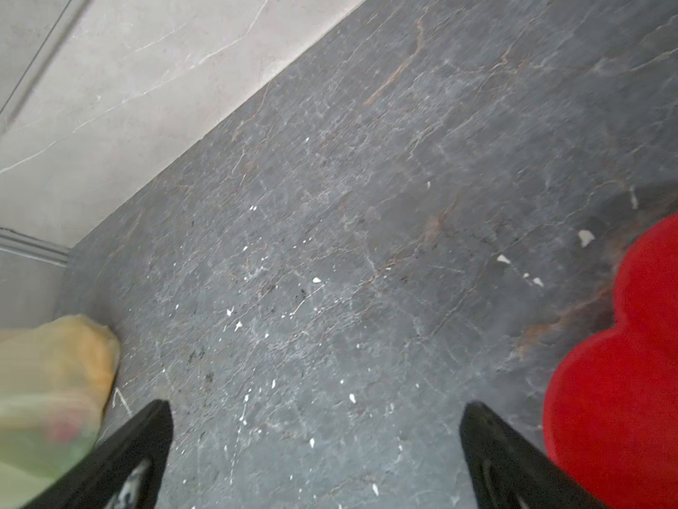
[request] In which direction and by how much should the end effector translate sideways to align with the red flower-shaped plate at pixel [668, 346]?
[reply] 17 cm right
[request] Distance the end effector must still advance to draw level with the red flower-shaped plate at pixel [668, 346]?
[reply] 4 cm
